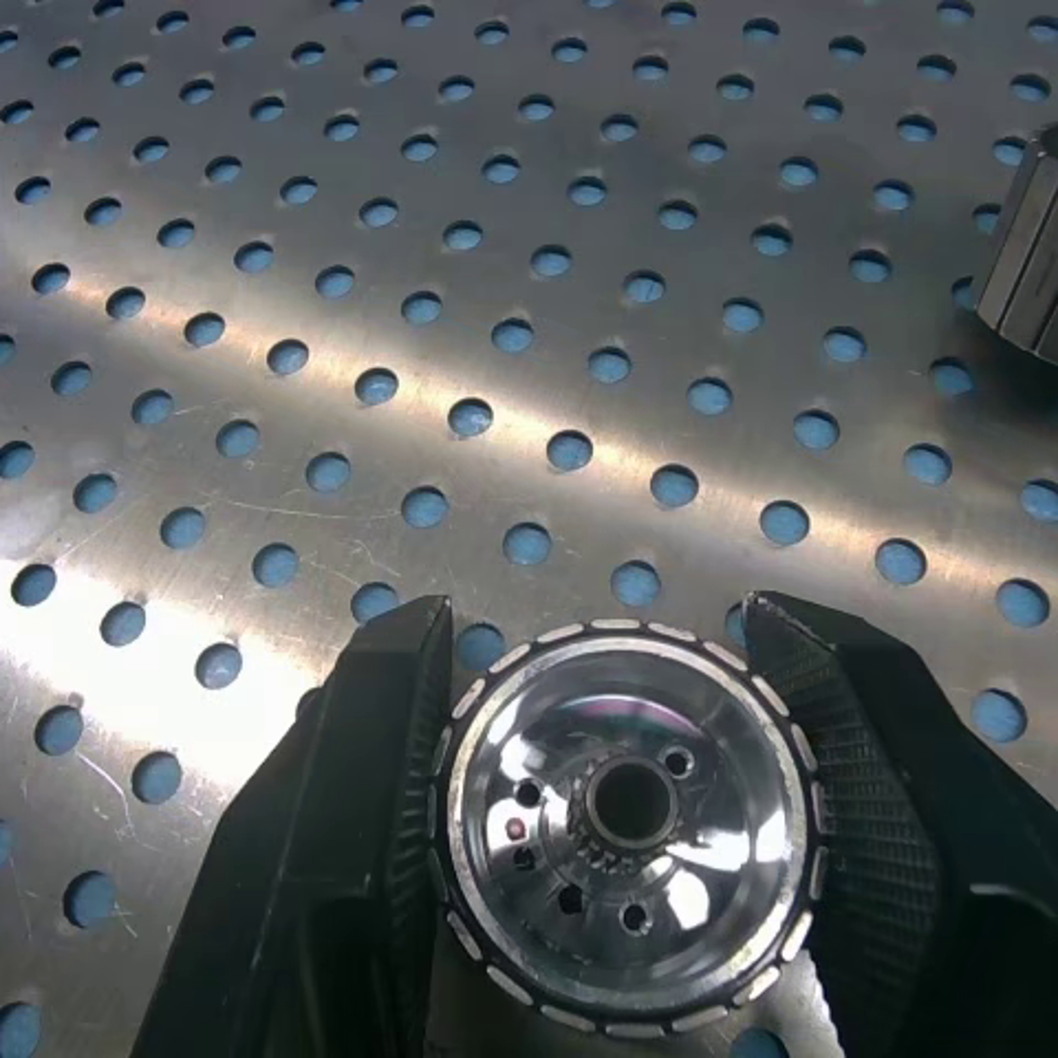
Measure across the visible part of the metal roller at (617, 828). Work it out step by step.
Actual size ≈ 3.5 cm
Edge pixels: (439, 828), (816, 828)
Size in the image = 816 - 439 = 377 px
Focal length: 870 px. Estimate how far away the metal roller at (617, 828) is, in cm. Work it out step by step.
Distance from the camera = focal length · actual size / size in the image = 870 · 3.5 / 377 = 8.1 cm
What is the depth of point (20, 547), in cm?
12.7
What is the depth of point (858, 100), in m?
0.158
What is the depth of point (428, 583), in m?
0.121
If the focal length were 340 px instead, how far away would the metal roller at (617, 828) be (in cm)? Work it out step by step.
Distance from the camera = focal length · actual size / size in the image = 340 · 3.5 / 377 = 3.2 cm
